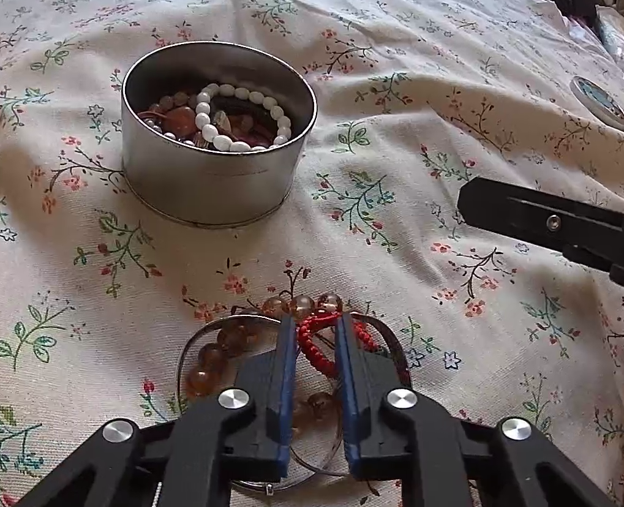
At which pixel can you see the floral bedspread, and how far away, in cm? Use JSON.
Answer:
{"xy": [7, 176], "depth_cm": 14.5}

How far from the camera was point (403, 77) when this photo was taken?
0.801 ft

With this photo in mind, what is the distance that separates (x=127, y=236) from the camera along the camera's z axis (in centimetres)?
14.9

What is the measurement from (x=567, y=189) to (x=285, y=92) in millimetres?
230

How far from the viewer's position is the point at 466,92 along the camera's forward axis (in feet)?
0.81

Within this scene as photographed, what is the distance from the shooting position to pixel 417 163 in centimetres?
22.9

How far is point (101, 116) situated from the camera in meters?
0.18

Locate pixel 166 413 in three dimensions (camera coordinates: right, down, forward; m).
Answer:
(-0.053, 0.060, 0.124)

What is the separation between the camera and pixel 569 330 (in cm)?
16.6

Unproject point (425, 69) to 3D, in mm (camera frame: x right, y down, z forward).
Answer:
(87, -140, 256)

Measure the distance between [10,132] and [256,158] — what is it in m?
0.14

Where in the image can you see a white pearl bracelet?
(221, 120)

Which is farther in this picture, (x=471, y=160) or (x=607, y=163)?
(x=607, y=163)

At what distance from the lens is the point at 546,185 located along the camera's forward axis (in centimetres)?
25.0

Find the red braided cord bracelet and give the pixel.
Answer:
[308, 346]

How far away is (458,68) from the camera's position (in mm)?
285

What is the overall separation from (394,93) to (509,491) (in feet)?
0.83

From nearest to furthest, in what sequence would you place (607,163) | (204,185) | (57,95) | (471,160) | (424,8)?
(204,185) < (57,95) < (471,160) < (607,163) < (424,8)

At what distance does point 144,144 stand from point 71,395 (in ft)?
0.34

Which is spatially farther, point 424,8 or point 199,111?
point 424,8
